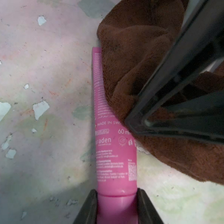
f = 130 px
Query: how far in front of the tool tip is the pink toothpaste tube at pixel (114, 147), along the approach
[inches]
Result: Approximately 0.4 inches.
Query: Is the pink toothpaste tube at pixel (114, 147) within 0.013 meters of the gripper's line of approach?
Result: No.
